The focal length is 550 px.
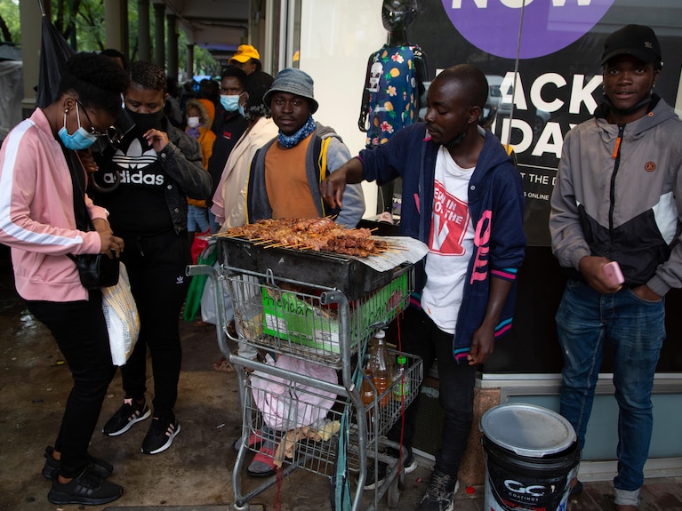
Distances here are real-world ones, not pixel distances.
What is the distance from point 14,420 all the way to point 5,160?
2.10 meters

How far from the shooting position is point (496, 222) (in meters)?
2.41

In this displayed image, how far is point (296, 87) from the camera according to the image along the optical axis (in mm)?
2905

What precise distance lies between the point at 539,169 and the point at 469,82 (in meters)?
2.26

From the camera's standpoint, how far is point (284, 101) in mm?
2933

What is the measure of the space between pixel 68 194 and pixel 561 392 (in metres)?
2.73

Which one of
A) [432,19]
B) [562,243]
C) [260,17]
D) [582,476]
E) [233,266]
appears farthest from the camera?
[260,17]

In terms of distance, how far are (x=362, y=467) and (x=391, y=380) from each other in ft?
1.59

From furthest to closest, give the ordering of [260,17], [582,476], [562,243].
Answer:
[260,17], [582,476], [562,243]

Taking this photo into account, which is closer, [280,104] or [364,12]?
[280,104]

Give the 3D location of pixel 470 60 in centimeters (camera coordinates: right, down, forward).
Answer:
(99, -148, 417)

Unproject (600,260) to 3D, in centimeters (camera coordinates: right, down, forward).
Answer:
(118, 2, 251)

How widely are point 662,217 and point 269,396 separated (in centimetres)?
198

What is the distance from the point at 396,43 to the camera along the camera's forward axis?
4002 millimetres

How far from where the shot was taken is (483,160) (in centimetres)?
238

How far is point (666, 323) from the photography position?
10.3ft

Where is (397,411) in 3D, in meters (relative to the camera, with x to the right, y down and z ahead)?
(0.28, 0.76, 2.67)

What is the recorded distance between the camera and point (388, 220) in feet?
11.3

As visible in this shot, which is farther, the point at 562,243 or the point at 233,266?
the point at 562,243

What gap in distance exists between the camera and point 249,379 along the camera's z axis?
2.54 metres

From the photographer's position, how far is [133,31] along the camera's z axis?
37.1 m

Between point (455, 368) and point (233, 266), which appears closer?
point (233, 266)

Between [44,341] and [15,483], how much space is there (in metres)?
2.01
